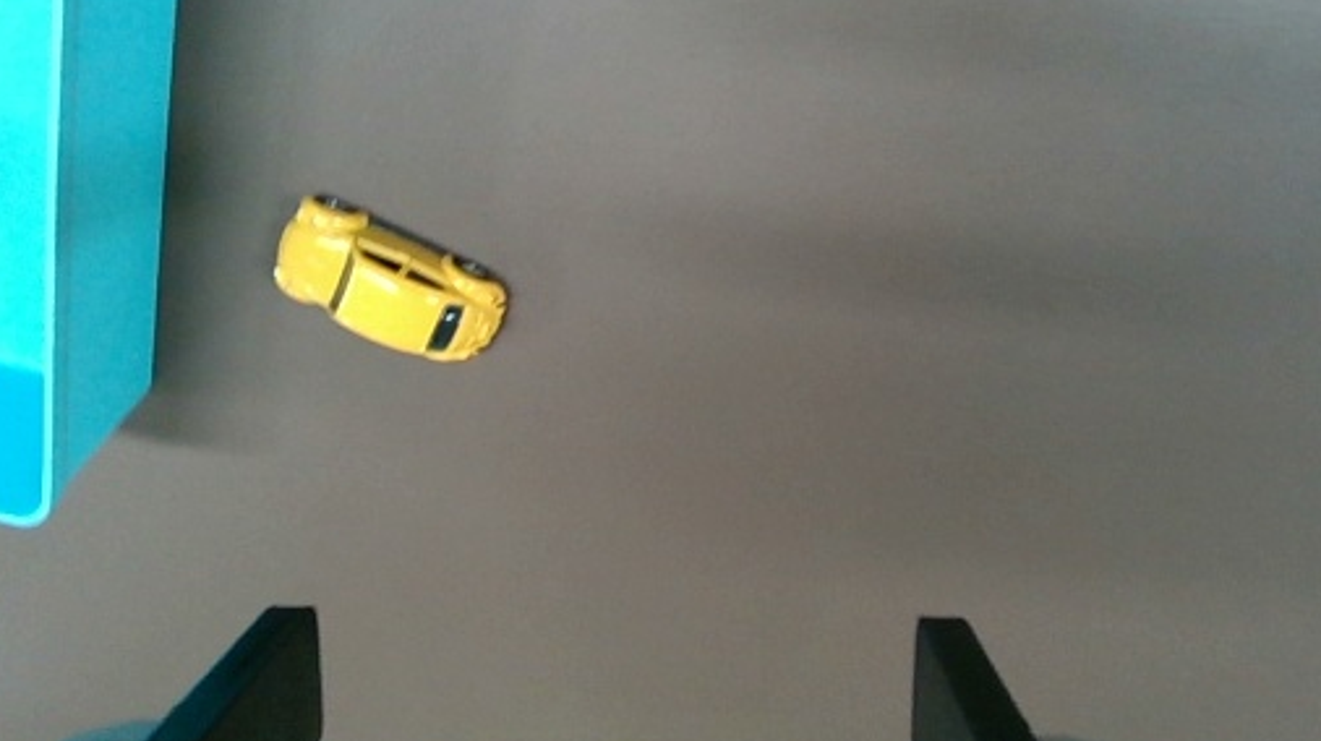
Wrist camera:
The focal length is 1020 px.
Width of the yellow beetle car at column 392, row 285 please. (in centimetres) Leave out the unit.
5.1
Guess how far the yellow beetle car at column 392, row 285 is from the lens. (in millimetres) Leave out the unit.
456
